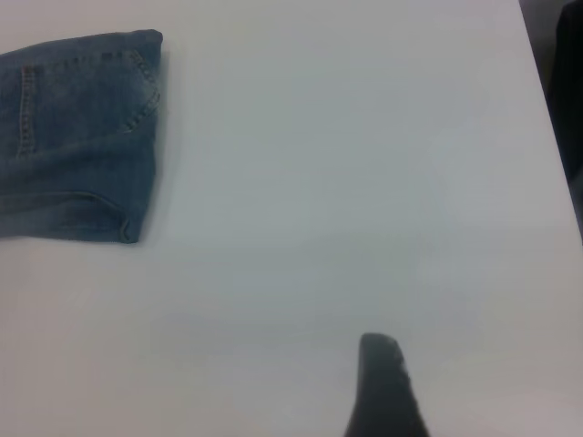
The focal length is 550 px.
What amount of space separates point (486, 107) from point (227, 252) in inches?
10.77

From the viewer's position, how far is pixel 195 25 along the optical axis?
610mm

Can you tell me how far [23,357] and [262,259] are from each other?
20.3cm

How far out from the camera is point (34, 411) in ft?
1.372

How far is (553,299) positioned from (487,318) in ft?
0.166

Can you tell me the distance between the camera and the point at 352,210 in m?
0.480

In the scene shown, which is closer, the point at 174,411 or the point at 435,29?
the point at 174,411

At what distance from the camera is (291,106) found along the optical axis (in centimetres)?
54.2

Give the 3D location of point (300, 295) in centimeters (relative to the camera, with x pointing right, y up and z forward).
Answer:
(1.1, -5.8, 44.7)

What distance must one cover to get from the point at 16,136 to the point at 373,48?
0.364 meters

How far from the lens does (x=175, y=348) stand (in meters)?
0.434

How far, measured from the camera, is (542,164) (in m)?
0.478

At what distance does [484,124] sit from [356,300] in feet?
0.683

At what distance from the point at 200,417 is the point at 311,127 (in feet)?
0.906

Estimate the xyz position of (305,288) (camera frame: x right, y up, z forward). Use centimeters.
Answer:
(1.5, -5.3, 45.0)

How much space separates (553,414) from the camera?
38.1 cm

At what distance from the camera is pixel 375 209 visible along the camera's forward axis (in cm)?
47.7

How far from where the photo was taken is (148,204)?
1.625 feet

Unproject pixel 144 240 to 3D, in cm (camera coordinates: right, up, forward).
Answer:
(-12.4, -1.5, 48.4)

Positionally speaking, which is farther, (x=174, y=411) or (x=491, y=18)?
(x=491, y=18)
